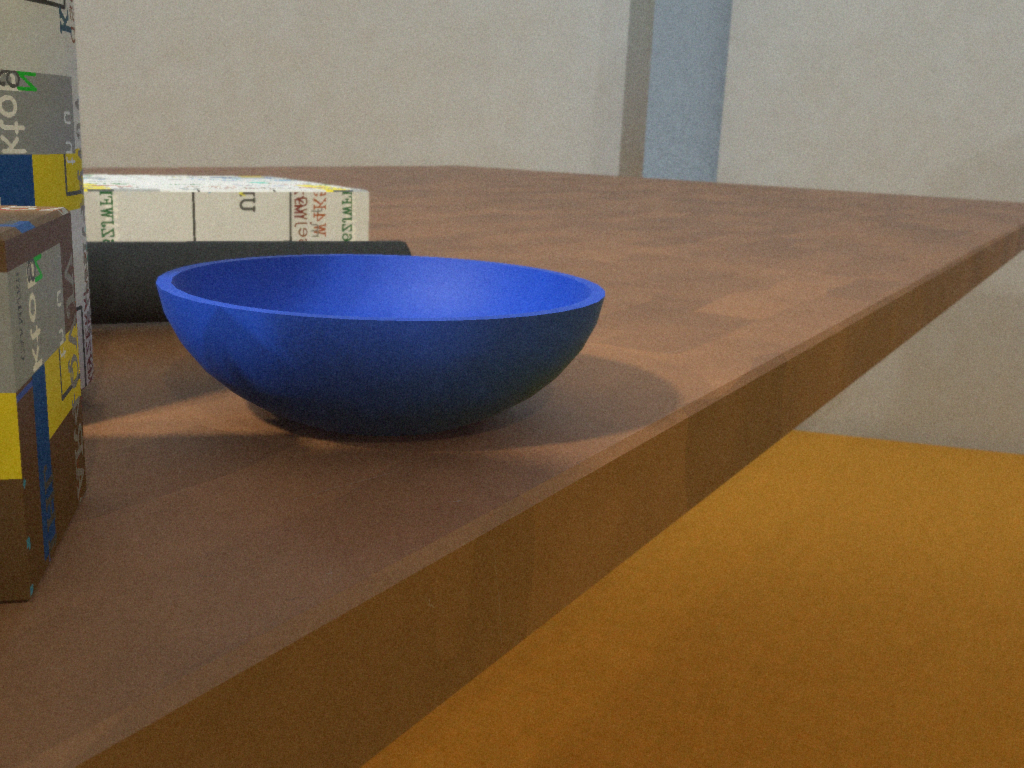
Input: Estimate the real-world distance between pixel (493, 50) and the bowl seen at (380, 353).
Output: Between pixel (493, 50) and the bowl seen at (380, 353), the distance is 2627 mm.
Input: farther from camera: the bowl seen at (380, 353) or pixel (247, 270)?
Output: As for the bowl seen at (380, 353) and pixel (247, 270), the farther away is pixel (247, 270).
Input: Depth to pixel (512, 601), please.
Output: By my estimate, pixel (512, 601) is 183 mm from the camera.
Input: Does pixel (214, 235) sit beyond the 200 mm mark from the camera?
Output: Yes
